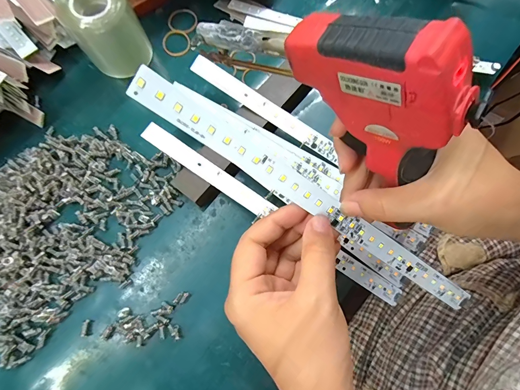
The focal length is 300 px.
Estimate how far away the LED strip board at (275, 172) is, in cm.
20.5
